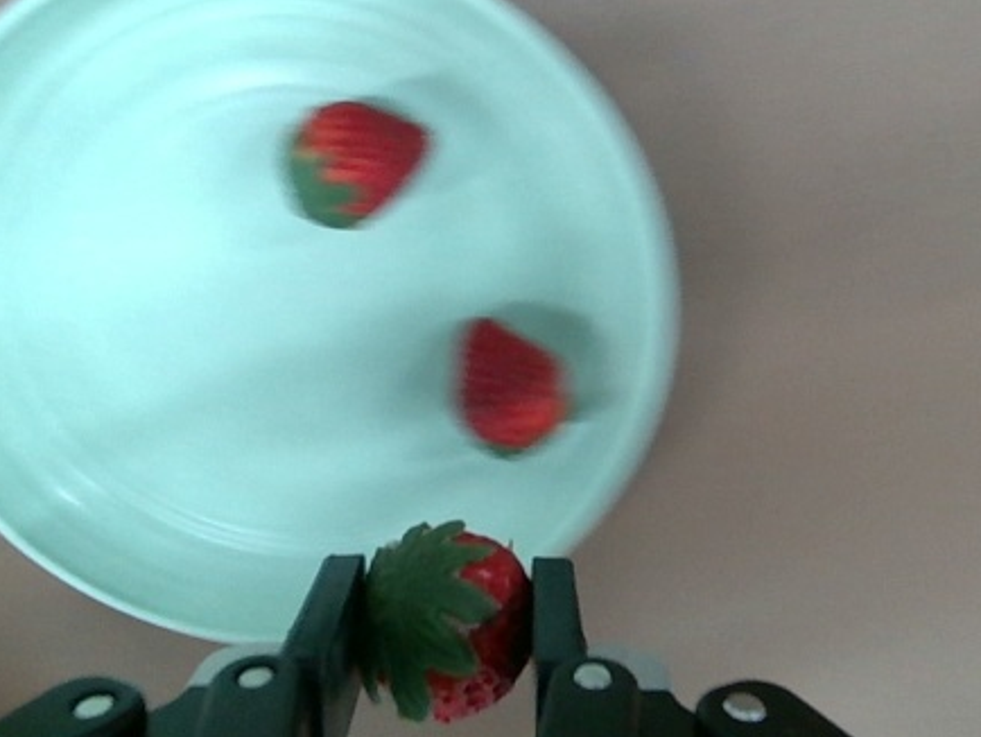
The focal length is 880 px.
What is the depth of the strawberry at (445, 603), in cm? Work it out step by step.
Actual span ≈ 3.1 cm
Endpoints: (445, 523), (445, 722)
Apparent span = 722 - 523 = 199 px
Depth = focal length * actual span / apparent span = 880 * 3.1 / 199 = 13.7 cm
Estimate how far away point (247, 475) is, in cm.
25.5
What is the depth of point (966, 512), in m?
0.288
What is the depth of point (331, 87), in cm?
22.2
